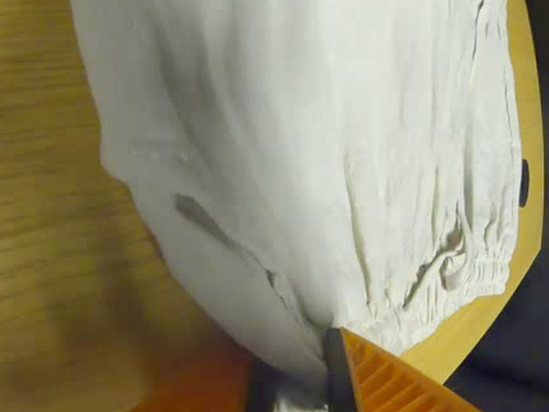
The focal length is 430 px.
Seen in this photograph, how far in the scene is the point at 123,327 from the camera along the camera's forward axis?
0.368 ft

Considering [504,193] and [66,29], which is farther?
[504,193]

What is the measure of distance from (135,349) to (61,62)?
0.094 m

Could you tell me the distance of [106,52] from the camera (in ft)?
0.292

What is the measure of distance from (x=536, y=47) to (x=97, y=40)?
0.569m

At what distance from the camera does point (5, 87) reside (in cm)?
8.2

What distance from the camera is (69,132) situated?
95 mm

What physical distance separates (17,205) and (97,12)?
5.8 centimetres

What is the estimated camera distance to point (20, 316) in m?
0.091

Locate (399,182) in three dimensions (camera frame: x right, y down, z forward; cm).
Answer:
(5.5, -1.1, 17.7)

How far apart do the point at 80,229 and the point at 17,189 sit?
0.021m

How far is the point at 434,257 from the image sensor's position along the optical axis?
205mm

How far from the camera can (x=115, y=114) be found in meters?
0.095

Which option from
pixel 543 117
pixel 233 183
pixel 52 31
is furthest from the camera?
pixel 543 117

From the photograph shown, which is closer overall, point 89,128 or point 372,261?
point 89,128

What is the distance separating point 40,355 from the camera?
0.095m

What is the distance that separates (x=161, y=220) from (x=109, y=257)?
0.019 m

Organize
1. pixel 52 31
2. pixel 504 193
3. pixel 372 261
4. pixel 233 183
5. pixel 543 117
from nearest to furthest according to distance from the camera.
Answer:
pixel 52 31 → pixel 233 183 → pixel 372 261 → pixel 504 193 → pixel 543 117

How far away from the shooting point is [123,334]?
11.2cm

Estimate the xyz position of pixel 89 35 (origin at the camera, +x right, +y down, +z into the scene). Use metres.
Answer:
(-0.046, -0.046, 0.086)

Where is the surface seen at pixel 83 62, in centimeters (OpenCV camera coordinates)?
(-4.8, -3.8, 8.9)

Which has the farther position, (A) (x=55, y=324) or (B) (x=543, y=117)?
(B) (x=543, y=117)

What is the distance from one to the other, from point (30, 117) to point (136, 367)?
8.7 cm
